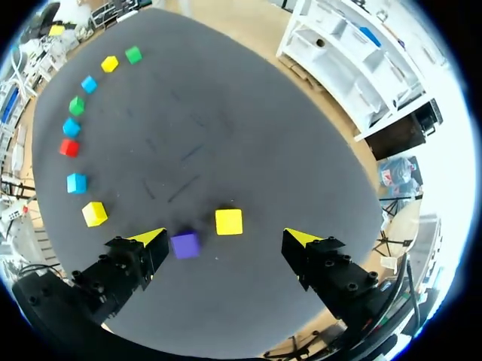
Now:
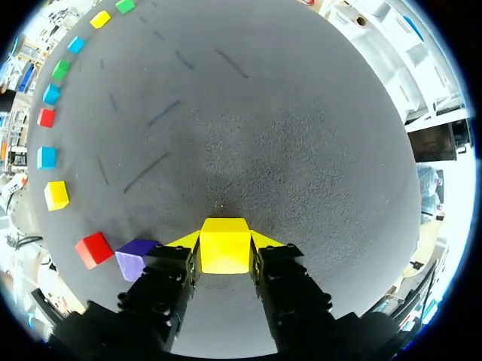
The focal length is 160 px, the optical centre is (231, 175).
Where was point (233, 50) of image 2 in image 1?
[227, 111]
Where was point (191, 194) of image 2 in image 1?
[215, 197]
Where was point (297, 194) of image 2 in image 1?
[271, 189]
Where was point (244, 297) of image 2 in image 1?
[254, 260]
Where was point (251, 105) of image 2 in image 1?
[241, 146]
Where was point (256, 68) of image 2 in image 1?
[241, 123]
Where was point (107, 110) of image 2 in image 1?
[145, 148]
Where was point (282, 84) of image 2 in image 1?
[256, 131]
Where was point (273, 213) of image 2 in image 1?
[260, 201]
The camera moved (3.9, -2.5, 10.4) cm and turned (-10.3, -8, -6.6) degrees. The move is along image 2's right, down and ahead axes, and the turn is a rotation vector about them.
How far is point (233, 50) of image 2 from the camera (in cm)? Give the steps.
Same point in image 1: (227, 111)
Lens distortion: too large to triangulate
Depth by eye ≈ 11.7 cm
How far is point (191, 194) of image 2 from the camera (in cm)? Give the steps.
Same point in image 1: (215, 197)
Lens distortion: small
Corrected for the turn = (215, 197) rotated by (10.3, 8, 6.6) degrees = (237, 167)
Disparity in x = 237 - 191 = 46 px
Pixels from centre = 237 - 231 = 6 px
Depth = (focal length * move right - pixels from centre * move ahead) / disparity = (160 * 3.9 - 6 * 10.4) / 46 = (624 - 62.4) / 46 = 561.6 / 46 = 12.2 cm
